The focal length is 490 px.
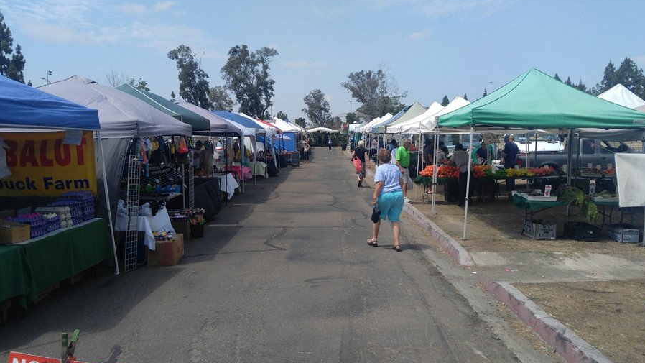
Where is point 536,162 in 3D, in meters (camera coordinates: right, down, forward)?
(8.81, -0.80, 20.51)

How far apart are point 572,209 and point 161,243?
1034 centimetres

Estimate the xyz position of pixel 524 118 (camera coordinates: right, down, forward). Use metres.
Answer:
(3.57, -1.10, 8.81)

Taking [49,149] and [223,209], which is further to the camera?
[223,209]

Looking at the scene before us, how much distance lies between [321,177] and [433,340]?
19.2 metres

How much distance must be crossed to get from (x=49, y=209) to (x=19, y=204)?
5.12ft

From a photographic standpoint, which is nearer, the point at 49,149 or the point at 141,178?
the point at 49,149

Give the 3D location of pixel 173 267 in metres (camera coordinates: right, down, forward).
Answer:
(-2.37, 1.36, 7.82)

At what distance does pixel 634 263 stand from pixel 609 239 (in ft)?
5.94

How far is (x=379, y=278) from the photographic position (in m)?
7.12

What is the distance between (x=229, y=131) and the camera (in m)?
14.3

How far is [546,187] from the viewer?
374 inches

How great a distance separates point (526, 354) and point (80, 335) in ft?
14.6

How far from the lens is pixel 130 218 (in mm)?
7855

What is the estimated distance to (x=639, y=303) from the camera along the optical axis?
594 centimetres

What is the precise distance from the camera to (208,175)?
15.5 m

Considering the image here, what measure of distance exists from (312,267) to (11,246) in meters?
4.05

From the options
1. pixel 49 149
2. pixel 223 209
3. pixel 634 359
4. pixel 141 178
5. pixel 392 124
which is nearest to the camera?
pixel 634 359

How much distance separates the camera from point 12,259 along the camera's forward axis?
5330 millimetres

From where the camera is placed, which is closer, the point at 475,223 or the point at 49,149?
the point at 49,149

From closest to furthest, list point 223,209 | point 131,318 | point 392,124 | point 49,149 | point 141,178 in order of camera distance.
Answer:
point 131,318, point 49,149, point 141,178, point 223,209, point 392,124

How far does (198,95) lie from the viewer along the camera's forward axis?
1861 inches

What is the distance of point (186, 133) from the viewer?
9.58m
